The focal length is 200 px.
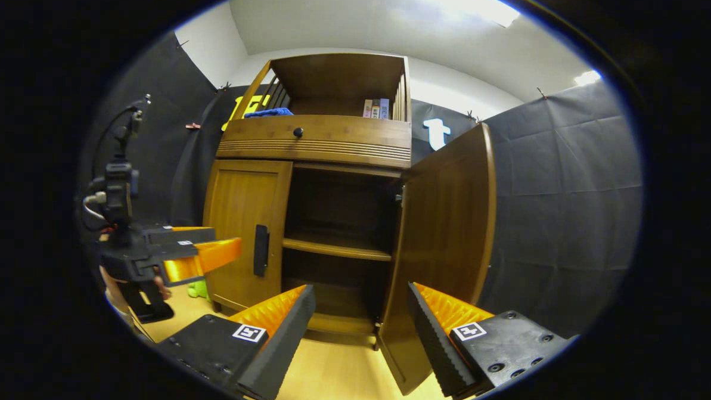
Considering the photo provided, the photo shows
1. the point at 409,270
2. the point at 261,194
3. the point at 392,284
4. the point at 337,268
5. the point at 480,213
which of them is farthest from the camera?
the point at 337,268

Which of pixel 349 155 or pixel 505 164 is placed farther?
pixel 505 164

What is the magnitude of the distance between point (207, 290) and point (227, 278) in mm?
132

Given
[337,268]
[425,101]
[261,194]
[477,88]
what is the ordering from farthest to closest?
1. [477,88]
2. [425,101]
3. [337,268]
4. [261,194]

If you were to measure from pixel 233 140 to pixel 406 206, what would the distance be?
529 mm

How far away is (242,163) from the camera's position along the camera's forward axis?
452 millimetres

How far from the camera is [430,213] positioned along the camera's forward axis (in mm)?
280

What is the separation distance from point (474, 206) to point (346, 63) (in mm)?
830

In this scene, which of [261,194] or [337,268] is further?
[337,268]

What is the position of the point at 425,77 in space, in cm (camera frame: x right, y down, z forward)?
(67.5, -136.4, 142.7)

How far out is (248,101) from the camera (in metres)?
0.55

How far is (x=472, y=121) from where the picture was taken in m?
1.11

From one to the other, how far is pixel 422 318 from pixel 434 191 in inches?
8.73

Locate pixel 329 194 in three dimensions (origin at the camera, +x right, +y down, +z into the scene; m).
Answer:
(-0.116, -0.030, 0.845)

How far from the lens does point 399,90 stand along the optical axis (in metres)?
0.71

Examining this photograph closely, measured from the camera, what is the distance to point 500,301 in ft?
2.13

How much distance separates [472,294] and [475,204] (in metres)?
0.11

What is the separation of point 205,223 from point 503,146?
1.45 meters

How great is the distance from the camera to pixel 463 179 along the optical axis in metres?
0.20

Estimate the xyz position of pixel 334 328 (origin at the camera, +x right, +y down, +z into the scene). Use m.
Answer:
(-0.065, 0.426, 0.444)

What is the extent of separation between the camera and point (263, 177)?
17.64 inches

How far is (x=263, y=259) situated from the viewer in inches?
15.54

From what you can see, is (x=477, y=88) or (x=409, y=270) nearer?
(x=409, y=270)
